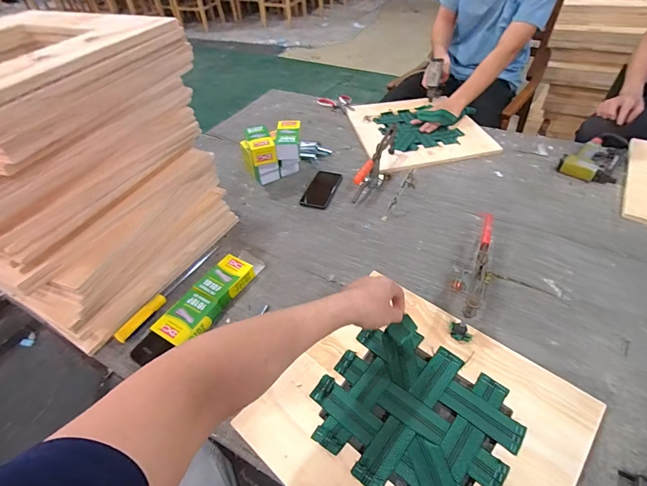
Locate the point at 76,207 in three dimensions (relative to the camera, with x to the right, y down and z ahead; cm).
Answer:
(-41.0, -5.9, 58.9)

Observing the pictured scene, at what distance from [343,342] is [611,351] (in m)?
0.475

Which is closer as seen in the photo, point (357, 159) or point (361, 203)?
point (361, 203)

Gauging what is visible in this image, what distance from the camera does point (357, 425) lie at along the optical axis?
55.3 centimetres

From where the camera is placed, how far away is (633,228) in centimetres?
82.8

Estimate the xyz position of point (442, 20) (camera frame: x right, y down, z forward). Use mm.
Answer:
(473, -880, 1408)

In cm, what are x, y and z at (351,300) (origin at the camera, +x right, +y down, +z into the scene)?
(3.7, 7.6, 47.0)

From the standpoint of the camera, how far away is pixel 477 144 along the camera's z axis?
3.659ft

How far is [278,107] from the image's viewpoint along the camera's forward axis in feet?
4.788

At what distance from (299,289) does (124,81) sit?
1.642 ft

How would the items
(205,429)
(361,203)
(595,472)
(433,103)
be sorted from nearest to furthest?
1. (205,429)
2. (595,472)
3. (361,203)
4. (433,103)

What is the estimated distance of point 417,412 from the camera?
0.561 metres

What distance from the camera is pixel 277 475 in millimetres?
507

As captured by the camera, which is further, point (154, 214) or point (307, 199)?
point (307, 199)

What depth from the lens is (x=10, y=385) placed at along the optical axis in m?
1.221

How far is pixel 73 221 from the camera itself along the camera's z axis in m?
0.597

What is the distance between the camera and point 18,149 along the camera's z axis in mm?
462

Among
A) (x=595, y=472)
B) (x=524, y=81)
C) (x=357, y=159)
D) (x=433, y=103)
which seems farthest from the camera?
(x=524, y=81)

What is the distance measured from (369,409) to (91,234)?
566mm

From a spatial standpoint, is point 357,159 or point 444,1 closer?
point 357,159

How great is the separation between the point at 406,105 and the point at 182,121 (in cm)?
90.4

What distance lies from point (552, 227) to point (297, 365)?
0.680 m

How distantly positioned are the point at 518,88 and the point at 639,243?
0.908 metres
